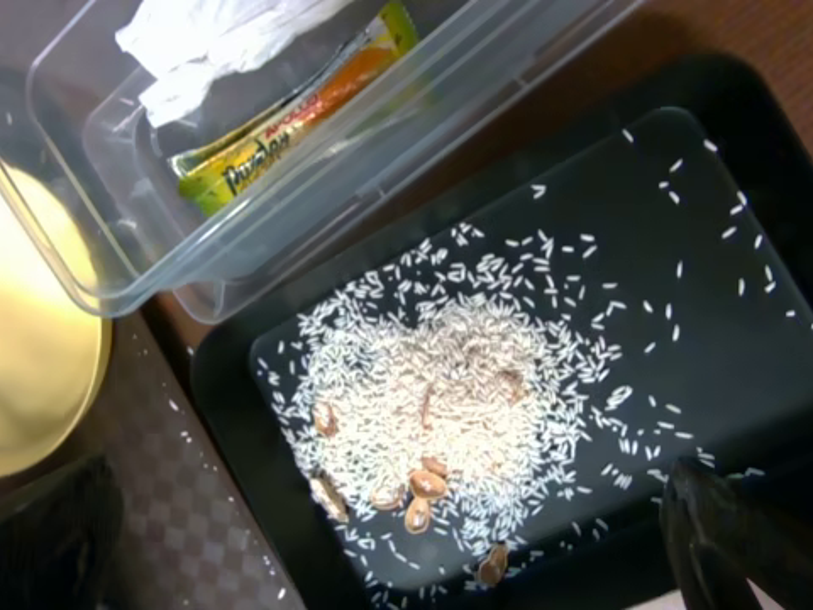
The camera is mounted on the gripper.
Input: If you faced the camera, which of your ears, left or right, would be farther from the white napkin located at x=195, y=41?
1) right 2) left
Output: 2
Input: Suppose the planner mirrors the frame horizontally. Which side, right or left, holds the white napkin located at x=195, y=41?
1) left 2) right
Output: 2
